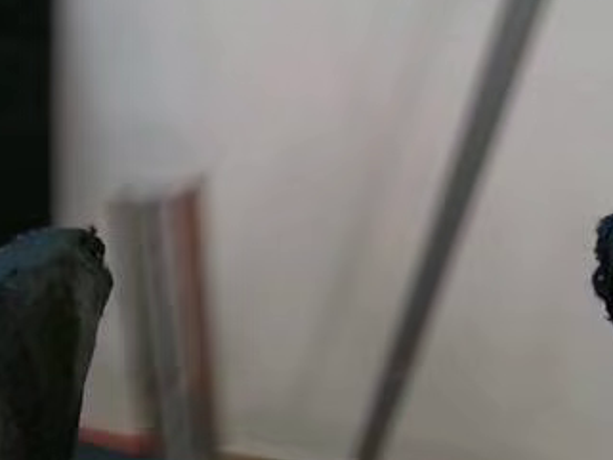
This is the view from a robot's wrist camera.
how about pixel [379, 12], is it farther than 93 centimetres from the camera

no

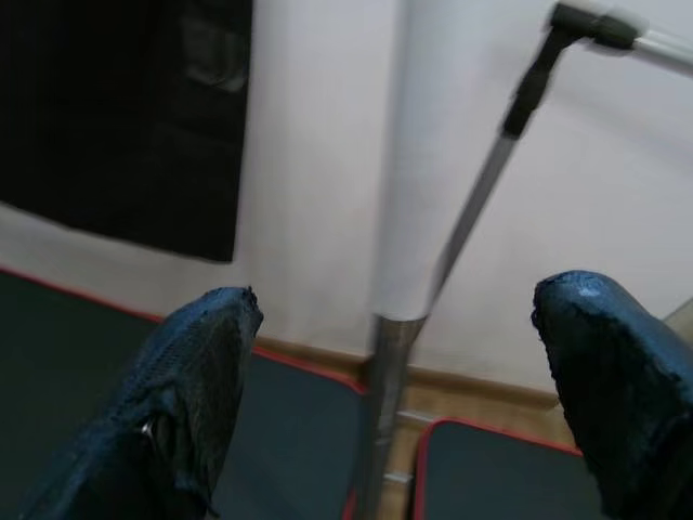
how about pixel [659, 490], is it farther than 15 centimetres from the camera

no

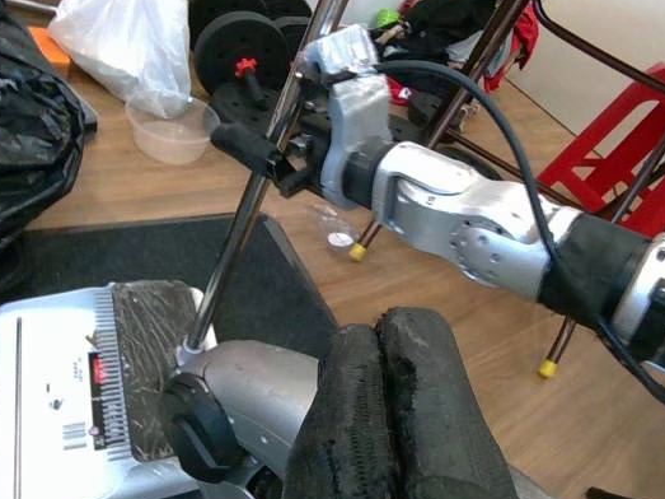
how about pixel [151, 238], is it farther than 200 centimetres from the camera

no

